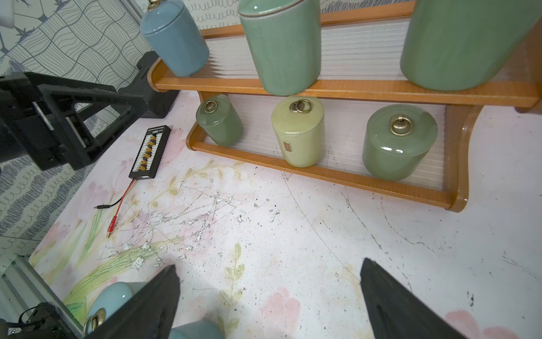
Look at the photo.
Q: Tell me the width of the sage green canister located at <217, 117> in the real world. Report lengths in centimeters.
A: 6.9 centimeters
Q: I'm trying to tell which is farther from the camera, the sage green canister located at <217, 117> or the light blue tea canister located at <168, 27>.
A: the sage green canister
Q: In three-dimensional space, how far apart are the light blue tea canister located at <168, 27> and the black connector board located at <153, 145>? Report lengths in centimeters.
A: 31.7 centimeters
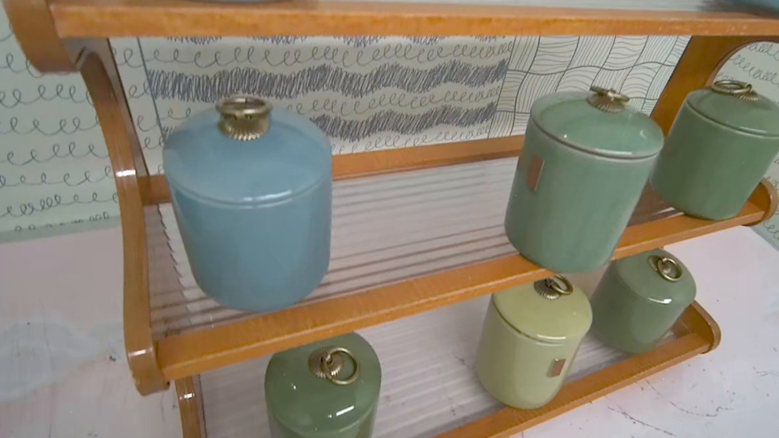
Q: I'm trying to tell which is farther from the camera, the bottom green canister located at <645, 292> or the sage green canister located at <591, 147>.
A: the bottom green canister
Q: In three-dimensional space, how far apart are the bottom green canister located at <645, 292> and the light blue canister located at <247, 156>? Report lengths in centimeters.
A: 34.2 centimeters
